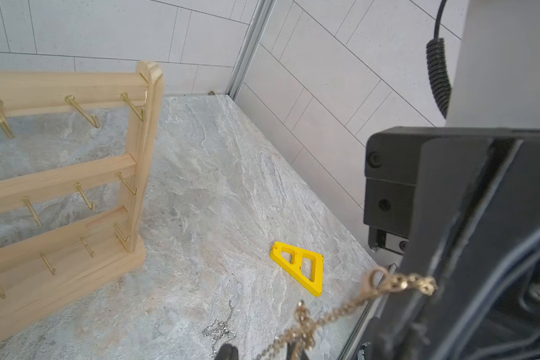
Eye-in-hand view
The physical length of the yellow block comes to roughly 4.4 inches.
